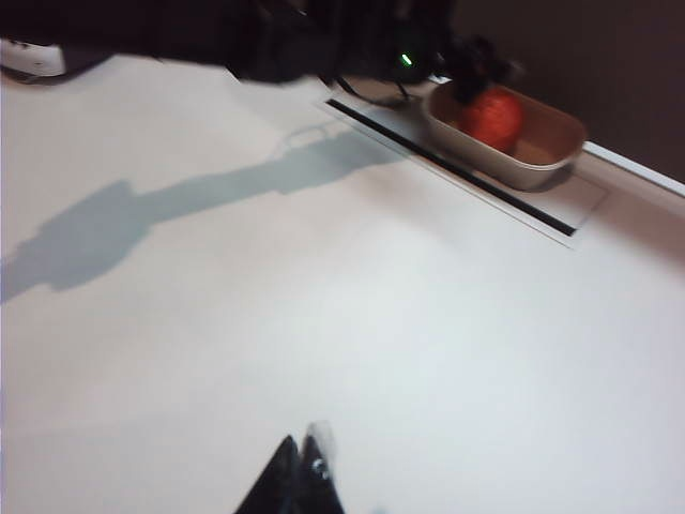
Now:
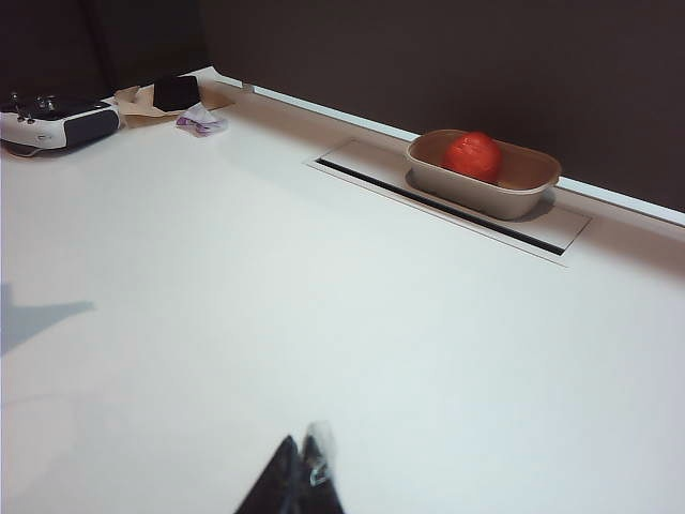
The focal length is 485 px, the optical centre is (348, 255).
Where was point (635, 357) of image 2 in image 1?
[626, 358]
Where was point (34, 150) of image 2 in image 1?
[32, 77]
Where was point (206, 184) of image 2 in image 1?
[211, 128]
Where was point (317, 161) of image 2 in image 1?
[328, 102]
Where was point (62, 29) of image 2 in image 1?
out of view
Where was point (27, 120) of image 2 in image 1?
[20, 44]
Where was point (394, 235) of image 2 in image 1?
[403, 202]
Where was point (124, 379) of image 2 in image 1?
[139, 356]
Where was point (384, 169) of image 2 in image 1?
[400, 117]
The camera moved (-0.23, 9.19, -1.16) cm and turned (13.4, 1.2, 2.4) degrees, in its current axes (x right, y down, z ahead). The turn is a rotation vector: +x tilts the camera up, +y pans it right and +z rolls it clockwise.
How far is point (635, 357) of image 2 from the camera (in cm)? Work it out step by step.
Same point in image 1: (626, 358)
Lens distortion: small
Without the rotation = (626, 358) rotated by (-13.4, -1.2, -2.4) degrees = (641, 470)
Shift in y = 470 − 357 = 113 px
Pixels from centre = 470 − 255 = 215 px
Depth = (focal length × move down − pixels from centre × move ahead) ÷ shift = (485 × 9.19 − 215 × (-1.16)) ÷ 113 = (4457.15 − (-249.4)) ÷ 113 = 4706.55 ÷ 113 = 41.7 cm
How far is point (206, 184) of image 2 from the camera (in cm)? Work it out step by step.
Same point in image 1: (211, 128)
Lens distortion: small
Without the rotation = (211, 128) rotated by (-13.4, -1.2, -2.4) degrees = (202, 250)
Shift in y = 250 − 184 = 66 px
Pixels from centre = 250 − 255 = -5 px
Depth = (focal length × move down − pixels from centre × move ahead) ÷ shift = (485 × 9.19 − (-5) × (-1.16)) ÷ 66 = (4457.15 − 5.8) ÷ 66 = 4451.35 ÷ 66 = 67.4 cm
